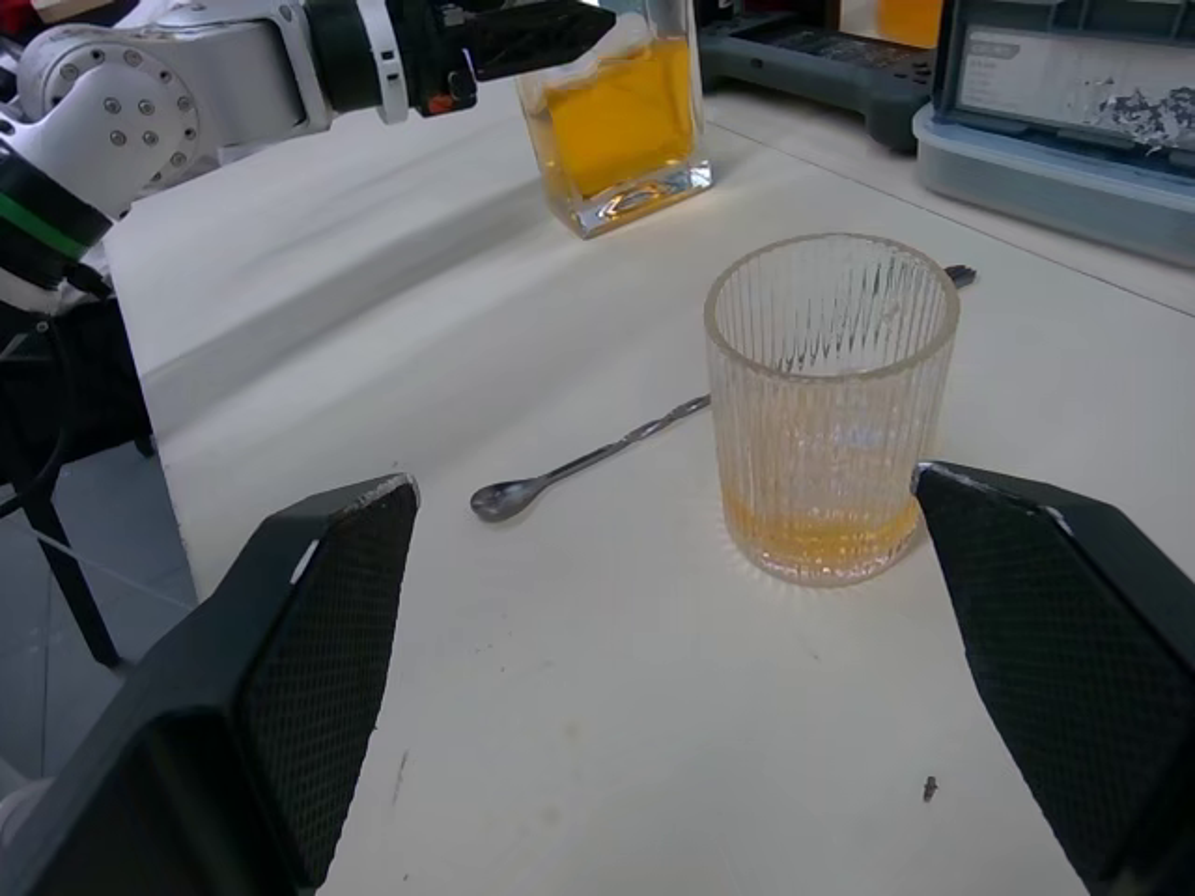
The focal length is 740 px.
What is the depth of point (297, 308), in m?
0.421
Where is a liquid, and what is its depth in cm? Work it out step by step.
Location: (607, 129)
Edge pixels: (536, 153), (688, 92)
Apparent span = √((688 - 536)² + (153 - 92)²) = 164 px
Actual span ≈ 8.8 cm
Distance = focal length · actual span / apparent span = 740 · 8.8 / 164 = 39.7 cm
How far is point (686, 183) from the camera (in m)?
0.428
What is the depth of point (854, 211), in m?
0.396
